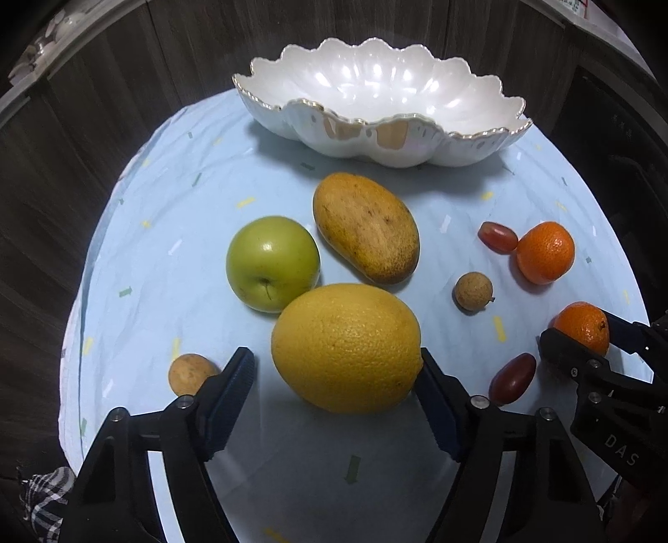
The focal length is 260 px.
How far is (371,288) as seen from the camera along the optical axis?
94mm

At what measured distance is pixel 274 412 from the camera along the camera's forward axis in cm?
11.2

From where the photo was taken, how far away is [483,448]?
0.165 ft

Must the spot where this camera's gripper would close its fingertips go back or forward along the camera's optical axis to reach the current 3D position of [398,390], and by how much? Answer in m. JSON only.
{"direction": "back", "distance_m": 0.046}

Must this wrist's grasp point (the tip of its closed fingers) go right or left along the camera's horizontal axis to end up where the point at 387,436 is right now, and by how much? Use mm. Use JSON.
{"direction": "right", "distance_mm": 27}

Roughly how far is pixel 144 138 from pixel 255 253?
644mm

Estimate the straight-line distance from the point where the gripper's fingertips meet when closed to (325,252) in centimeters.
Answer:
5.8

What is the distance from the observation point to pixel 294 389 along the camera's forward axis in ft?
0.306

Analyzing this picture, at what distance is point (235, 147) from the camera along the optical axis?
20.9cm

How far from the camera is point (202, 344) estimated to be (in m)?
0.128

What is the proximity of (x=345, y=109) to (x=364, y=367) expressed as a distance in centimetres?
26.6

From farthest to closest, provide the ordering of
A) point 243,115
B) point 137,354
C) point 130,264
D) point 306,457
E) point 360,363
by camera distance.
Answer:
point 243,115
point 130,264
point 137,354
point 306,457
point 360,363

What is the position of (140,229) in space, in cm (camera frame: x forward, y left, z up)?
(16.8, 15.9, 4.5)

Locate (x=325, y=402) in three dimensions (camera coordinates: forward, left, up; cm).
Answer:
(8.7, 0.2, -4.3)

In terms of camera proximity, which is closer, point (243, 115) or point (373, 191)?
point (373, 191)

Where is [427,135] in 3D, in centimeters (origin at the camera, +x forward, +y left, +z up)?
(11.9, -5.4, 8.4)

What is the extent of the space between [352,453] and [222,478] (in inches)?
2.70

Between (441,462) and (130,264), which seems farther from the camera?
(130,264)

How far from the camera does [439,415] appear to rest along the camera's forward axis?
0.246 ft

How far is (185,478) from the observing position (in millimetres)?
41

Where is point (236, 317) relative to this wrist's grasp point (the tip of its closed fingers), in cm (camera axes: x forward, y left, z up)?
(0.5, 5.2, 1.6)

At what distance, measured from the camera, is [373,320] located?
0.082 metres

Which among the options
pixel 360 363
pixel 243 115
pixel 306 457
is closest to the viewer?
pixel 360 363

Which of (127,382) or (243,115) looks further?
(243,115)

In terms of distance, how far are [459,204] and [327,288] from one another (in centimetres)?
13.5

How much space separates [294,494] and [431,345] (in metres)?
0.103
